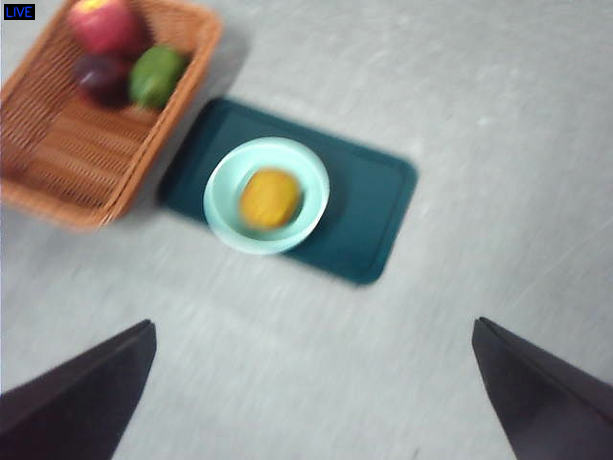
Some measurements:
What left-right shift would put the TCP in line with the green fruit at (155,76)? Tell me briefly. Looks like 174 millimeters left.
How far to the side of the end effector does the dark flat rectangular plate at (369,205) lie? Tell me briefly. Around 62 millimeters right.
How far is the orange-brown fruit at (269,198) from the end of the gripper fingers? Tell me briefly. approx 326 millimeters
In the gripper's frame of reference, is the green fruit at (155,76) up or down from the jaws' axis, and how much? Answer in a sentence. That's 56 millimeters up, gripper frame.
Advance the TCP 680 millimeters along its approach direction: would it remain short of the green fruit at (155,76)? No
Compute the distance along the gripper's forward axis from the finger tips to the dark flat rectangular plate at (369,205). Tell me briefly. 356 millimeters along the approach axis.
